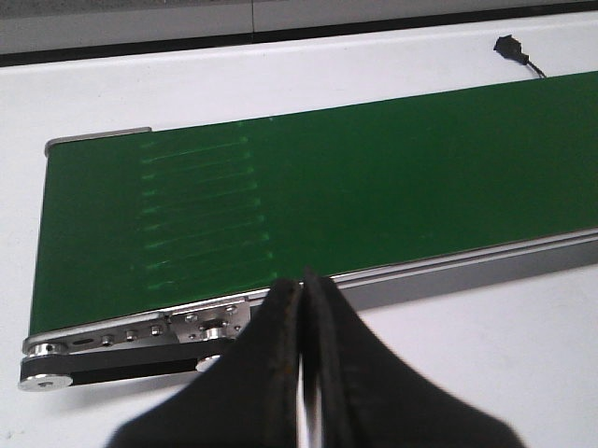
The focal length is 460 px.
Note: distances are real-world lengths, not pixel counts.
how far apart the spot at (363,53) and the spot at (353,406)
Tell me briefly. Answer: About 51.1 cm apart.
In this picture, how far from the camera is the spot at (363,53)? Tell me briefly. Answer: Roughly 52.9 cm.
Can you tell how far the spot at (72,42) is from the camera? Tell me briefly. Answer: 49.8 cm or so.
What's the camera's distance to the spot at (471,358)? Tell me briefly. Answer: About 33.8 cm from the camera.
